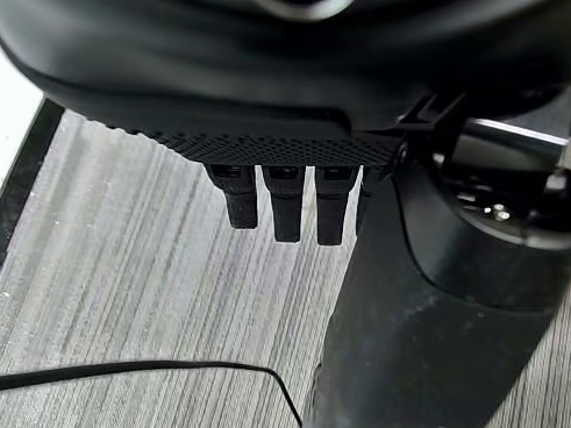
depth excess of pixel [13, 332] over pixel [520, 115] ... 58.3 centimeters.
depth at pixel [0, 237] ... 68.0 centimeters.
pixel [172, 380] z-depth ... 54.7 centimeters.
